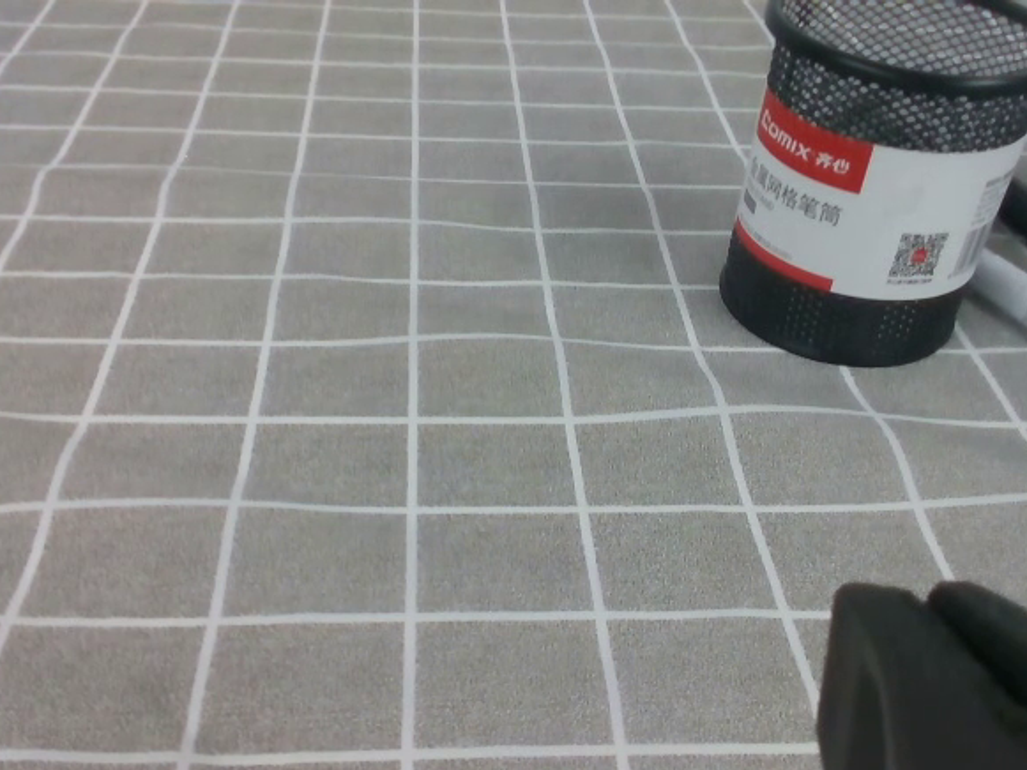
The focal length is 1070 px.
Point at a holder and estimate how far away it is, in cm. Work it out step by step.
Position in the image: (890, 168)
Edge pixels: (752, 153), (1005, 196)
Span in the image = sqrt((1005 - 752)^2 + (196 - 153)^2) = 257 px
Real span: about 7.4 cm
Depth = focal length * real span / span in the image = 1070 * 7.4 / 257 = 30.8 cm
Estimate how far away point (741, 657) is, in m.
0.254
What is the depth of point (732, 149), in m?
0.468
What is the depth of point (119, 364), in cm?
35.0
